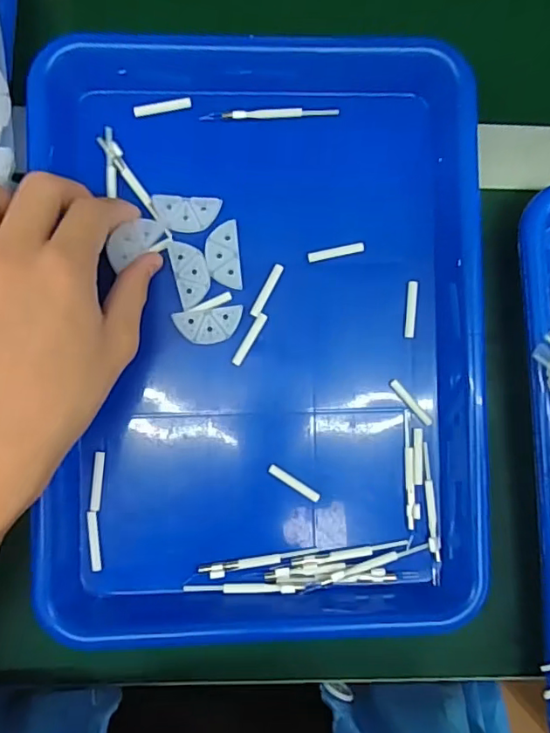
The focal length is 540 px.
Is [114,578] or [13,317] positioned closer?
[13,317]

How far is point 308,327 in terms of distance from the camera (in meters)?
0.325

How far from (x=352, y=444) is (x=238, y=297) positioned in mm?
111

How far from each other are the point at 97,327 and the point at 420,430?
19.3cm

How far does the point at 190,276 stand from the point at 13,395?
12.1 cm

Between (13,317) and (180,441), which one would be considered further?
(180,441)

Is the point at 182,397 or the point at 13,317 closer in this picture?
the point at 13,317

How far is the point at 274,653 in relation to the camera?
0.350m

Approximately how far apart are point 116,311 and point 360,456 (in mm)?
163

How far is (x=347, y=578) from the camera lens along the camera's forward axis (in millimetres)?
312

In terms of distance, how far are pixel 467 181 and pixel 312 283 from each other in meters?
0.103

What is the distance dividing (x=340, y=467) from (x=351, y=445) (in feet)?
0.047

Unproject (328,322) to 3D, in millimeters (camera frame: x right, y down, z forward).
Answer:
(32, -27, 327)

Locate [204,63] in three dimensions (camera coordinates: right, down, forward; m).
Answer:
(-0.042, -0.181, 0.323)

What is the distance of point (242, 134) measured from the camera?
31.8 cm

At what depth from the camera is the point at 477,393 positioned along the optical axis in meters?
0.304

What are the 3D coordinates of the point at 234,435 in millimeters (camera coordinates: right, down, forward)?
(-24, 41, 321)

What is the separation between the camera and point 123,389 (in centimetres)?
31.7

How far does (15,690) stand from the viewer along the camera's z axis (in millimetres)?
310

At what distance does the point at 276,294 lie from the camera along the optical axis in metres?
0.323

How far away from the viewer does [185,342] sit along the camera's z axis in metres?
0.318
